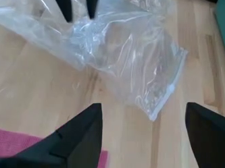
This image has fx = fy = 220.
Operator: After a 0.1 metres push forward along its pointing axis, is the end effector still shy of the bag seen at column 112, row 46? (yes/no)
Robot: Yes.
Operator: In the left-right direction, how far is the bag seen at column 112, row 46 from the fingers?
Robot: Left by 0.032 metres.
